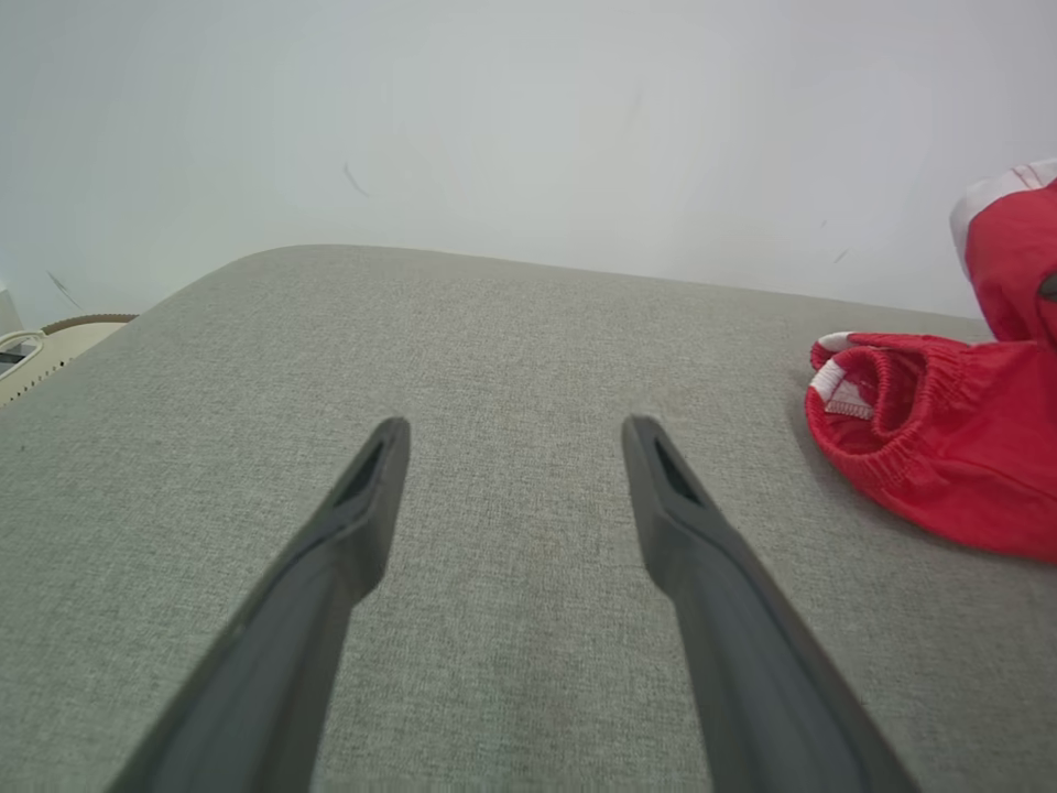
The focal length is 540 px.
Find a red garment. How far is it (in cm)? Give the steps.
Position in the image: (966, 431)
Edge pixels: (992, 550), (1040, 343)
Apparent size = √((1040 − 992)² + (550 − 343)²) = 212 px
Actual size ≈ 8.4 cm
Depth = focal length × actual size / apparent size = 540 × 8.4 / 212 = 21.4 cm
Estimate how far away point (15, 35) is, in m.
0.542
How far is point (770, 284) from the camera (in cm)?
60.2
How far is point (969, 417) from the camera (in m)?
0.204
